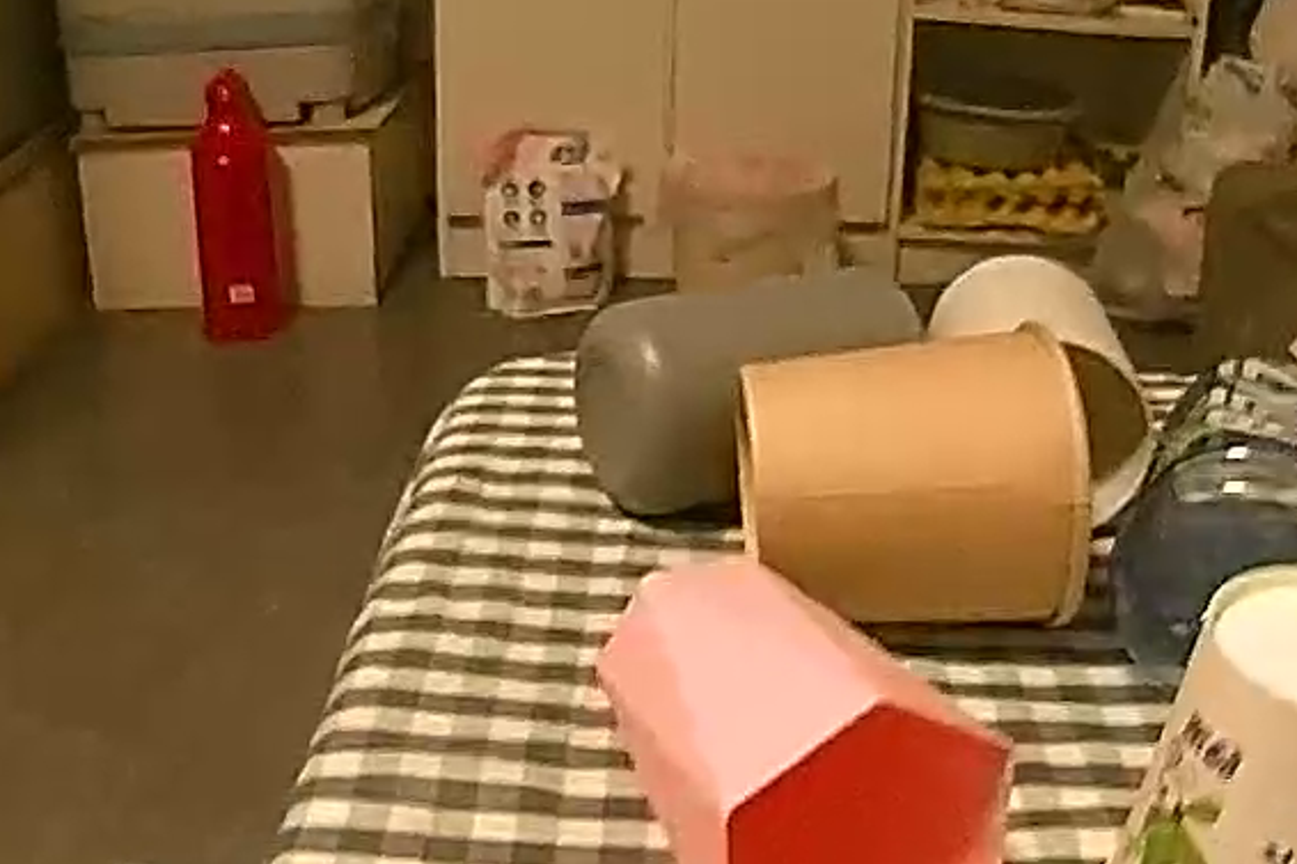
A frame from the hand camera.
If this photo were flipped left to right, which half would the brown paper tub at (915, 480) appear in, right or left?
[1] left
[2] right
1
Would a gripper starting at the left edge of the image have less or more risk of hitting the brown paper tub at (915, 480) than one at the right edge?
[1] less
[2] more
1
